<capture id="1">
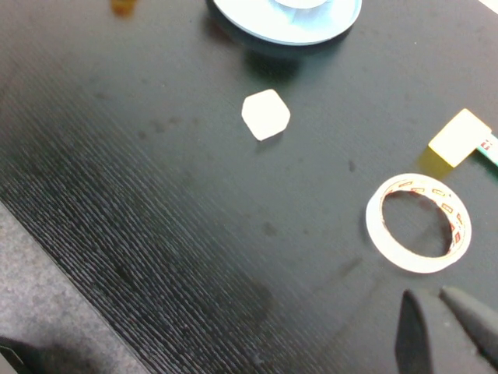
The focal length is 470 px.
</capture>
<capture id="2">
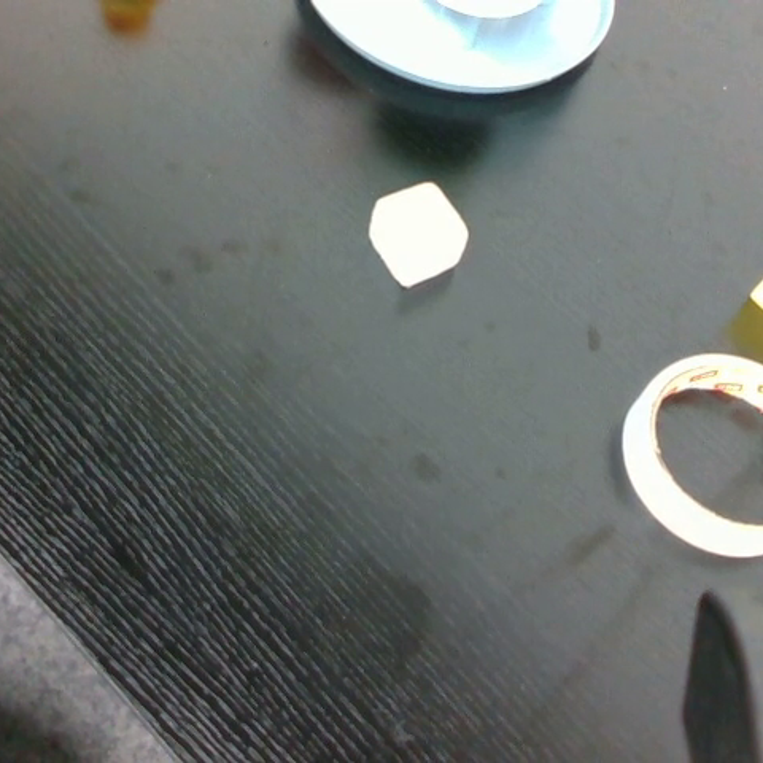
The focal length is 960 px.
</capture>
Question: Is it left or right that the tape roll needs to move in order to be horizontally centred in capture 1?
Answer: left

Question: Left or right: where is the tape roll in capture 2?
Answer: right

